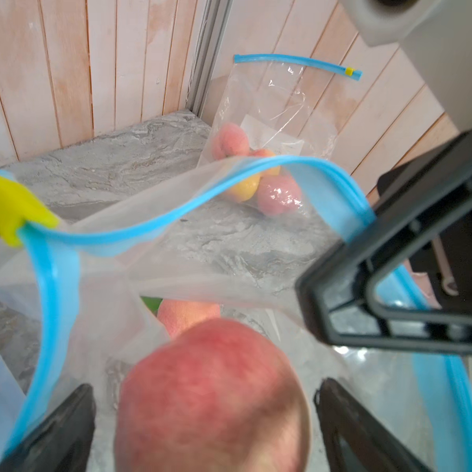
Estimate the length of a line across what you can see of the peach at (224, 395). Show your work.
Real size: about 6.5 cm
Opposite edges: (120, 395), (304, 395)
Apparent size = 304 - 120 = 184 px
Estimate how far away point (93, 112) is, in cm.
45.7
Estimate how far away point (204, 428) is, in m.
0.080
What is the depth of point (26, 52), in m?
0.333
